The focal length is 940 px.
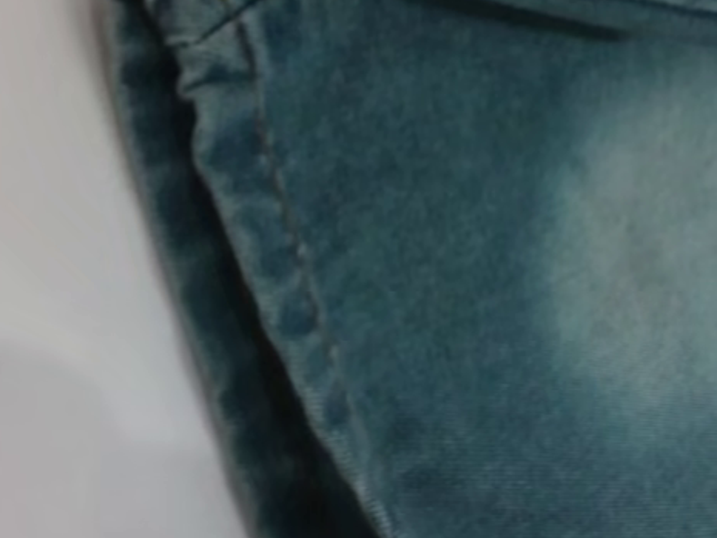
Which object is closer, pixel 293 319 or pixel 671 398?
pixel 293 319

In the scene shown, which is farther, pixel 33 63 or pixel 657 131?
pixel 657 131

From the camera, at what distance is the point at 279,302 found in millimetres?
175

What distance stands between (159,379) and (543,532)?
4.02 inches

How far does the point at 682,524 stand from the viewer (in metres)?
0.25

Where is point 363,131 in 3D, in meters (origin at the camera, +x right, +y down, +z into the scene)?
(0.001, -0.028, 0.192)

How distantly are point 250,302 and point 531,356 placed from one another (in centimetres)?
7.9

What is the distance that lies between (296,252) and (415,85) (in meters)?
0.05

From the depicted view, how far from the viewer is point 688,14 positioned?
228mm

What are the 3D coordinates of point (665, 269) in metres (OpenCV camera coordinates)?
(0.085, 0.000, 0.259)

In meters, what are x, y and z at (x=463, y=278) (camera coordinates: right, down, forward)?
(0.023, 0.002, 0.208)

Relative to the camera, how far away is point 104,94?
15.9 cm

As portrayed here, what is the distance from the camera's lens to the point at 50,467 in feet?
0.49

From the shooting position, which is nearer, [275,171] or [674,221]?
[275,171]

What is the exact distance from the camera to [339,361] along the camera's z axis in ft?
0.60

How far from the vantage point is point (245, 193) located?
0.17 meters

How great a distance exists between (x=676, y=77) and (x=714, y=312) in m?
0.07

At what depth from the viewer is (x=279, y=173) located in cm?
17.7

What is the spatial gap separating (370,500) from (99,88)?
9.2cm

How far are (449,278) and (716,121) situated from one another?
0.413ft

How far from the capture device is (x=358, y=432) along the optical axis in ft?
0.60
